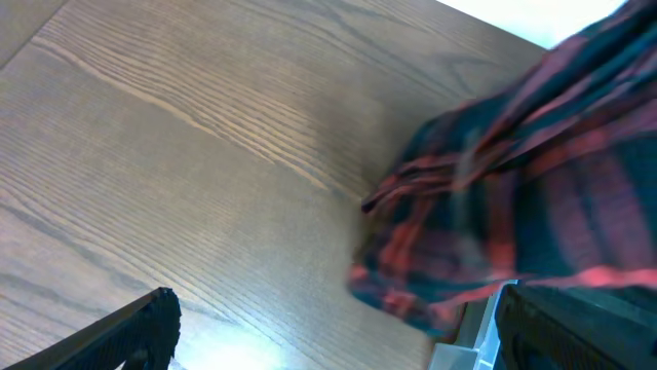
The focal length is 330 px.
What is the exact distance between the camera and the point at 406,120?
1.476 feet

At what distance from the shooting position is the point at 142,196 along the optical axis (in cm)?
39.4

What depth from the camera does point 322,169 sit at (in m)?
0.422

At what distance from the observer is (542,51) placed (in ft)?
1.641

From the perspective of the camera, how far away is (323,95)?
1.480ft

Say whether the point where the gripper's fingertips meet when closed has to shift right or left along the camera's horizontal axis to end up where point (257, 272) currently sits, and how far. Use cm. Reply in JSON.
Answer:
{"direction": "left", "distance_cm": 8.3}

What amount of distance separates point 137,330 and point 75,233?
0.386m

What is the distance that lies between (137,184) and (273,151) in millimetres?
167

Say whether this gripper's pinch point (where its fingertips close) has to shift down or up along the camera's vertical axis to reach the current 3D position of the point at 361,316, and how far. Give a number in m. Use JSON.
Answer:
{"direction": "down", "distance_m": 0.114}

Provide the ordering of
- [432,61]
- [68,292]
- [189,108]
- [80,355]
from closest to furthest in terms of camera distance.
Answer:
[80,355] → [68,292] → [189,108] → [432,61]

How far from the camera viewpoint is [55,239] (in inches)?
14.70

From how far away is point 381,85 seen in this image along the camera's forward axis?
0.462 metres

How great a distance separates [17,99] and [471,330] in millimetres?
607

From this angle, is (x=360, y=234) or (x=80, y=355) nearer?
(x=80, y=355)

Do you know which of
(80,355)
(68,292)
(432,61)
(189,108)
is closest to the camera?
(80,355)

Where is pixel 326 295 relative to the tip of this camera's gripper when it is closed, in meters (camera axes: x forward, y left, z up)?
(0.285, 0.003, -0.091)

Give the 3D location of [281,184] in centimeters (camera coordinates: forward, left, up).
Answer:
(41.2, 6.0, 0.1)

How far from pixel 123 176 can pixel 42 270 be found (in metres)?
0.130

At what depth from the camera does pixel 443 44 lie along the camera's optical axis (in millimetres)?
490

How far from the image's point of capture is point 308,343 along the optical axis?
1.196ft

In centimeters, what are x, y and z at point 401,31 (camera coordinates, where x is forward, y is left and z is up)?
(49.1, -10.6, 22.8)

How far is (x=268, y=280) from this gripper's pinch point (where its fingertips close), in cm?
30.2

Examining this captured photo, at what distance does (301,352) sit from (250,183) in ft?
0.659

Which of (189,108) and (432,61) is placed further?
(432,61)

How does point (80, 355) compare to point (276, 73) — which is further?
point (276, 73)

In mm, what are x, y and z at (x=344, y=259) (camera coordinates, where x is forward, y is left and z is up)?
(393, -17, -87)

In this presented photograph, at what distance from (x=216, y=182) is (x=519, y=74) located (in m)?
0.454
